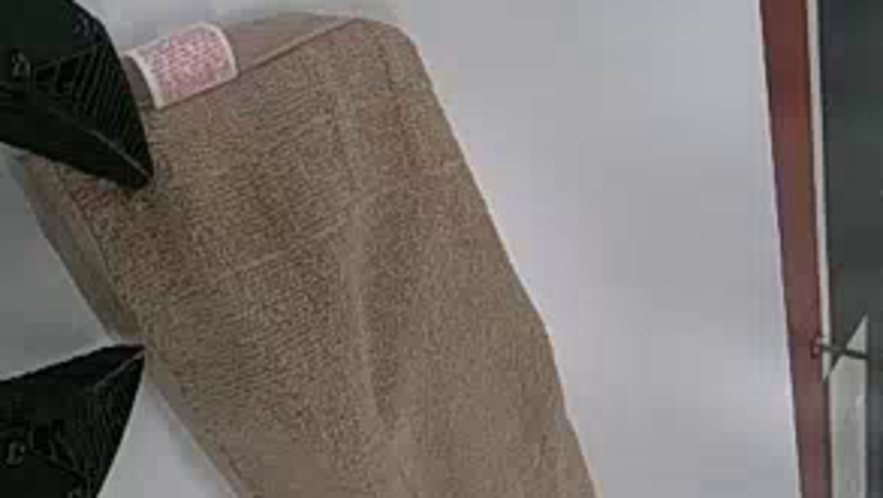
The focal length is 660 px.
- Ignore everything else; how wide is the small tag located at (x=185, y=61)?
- Roughly 1.8 cm.
